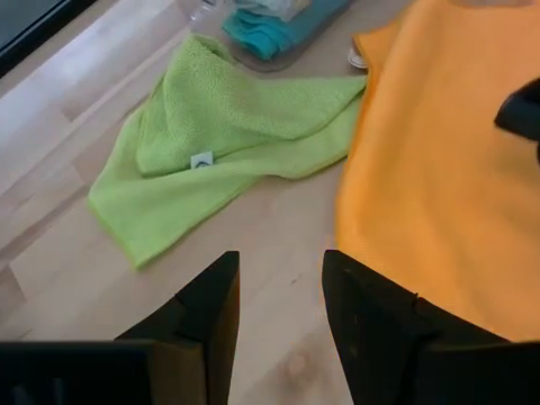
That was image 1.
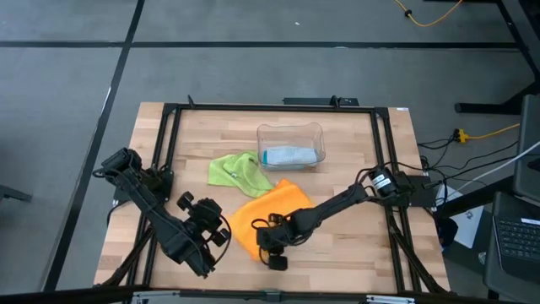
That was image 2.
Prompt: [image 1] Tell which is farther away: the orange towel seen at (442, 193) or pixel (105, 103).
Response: pixel (105, 103)

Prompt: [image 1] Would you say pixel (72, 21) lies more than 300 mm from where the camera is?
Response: yes

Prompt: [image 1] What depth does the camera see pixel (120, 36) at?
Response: 428 mm

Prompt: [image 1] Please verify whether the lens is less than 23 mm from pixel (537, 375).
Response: no

